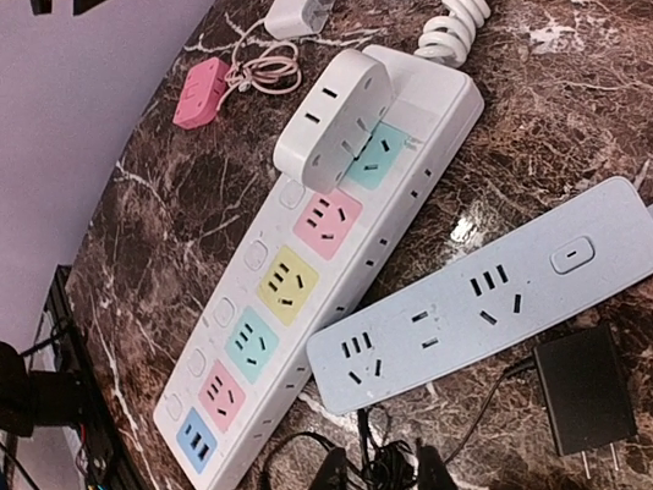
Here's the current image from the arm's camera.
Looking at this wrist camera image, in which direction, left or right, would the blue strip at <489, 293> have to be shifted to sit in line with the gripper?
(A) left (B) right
(A)
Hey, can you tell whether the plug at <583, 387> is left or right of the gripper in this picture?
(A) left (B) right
(B)
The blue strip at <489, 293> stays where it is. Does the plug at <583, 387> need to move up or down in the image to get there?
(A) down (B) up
(B)
